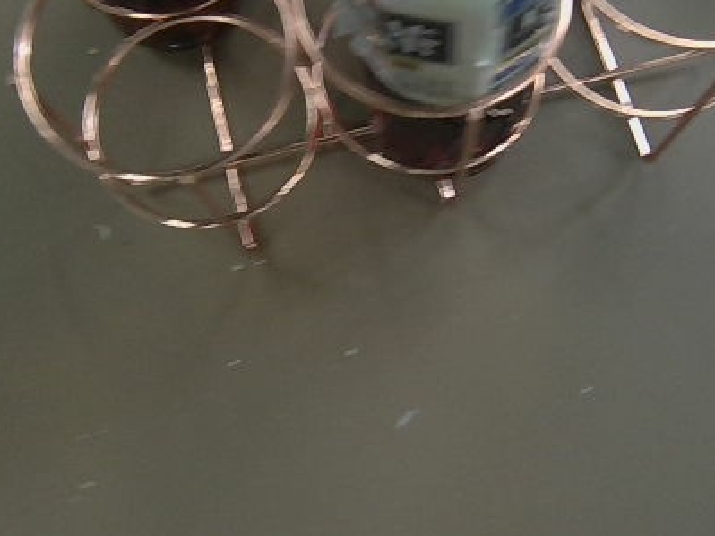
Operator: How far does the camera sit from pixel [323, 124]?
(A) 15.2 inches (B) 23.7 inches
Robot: (A)
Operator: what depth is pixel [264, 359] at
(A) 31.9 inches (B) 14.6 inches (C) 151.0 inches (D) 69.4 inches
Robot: (B)
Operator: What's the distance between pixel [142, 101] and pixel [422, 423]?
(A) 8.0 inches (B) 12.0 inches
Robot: (A)
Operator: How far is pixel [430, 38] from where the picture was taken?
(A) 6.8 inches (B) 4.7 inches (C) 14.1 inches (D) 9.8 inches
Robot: (D)
